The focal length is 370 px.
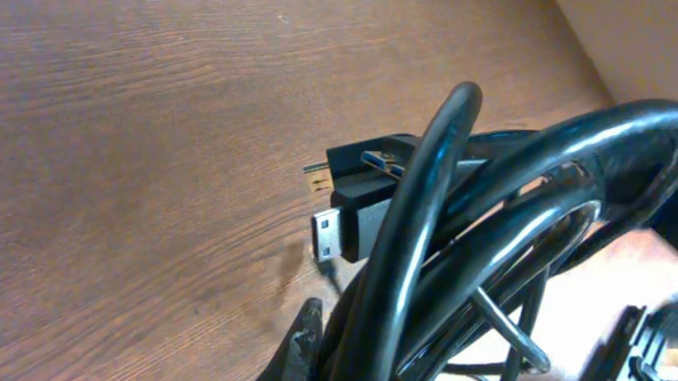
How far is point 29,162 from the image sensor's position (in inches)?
9.61

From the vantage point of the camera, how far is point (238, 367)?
268 millimetres

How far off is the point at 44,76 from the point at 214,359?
23.8 centimetres

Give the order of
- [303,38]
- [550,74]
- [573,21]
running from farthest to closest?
[573,21] > [550,74] > [303,38]

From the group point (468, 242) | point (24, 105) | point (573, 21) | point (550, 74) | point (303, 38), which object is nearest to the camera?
point (468, 242)

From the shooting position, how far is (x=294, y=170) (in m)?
0.34

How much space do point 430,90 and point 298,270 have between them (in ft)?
0.98

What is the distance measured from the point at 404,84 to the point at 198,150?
10.52 inches

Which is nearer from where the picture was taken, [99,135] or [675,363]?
[99,135]

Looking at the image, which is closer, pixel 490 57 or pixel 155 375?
pixel 155 375

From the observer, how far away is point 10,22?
26.5 cm

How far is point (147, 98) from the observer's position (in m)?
0.30

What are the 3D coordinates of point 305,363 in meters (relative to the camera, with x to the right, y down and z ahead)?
(-0.006, 0.029, 0.061)

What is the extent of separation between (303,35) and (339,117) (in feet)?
0.33

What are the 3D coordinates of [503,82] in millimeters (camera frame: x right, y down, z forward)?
(257, -169, 573)

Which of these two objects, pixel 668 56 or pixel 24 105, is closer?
pixel 24 105

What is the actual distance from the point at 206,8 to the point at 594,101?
737 millimetres

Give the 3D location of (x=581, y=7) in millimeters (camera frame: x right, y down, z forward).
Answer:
(510, -385, 766)

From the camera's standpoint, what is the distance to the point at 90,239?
0.813 ft

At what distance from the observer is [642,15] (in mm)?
700

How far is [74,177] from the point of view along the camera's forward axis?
0.833 ft

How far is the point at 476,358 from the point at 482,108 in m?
0.33

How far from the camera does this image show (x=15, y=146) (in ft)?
0.80
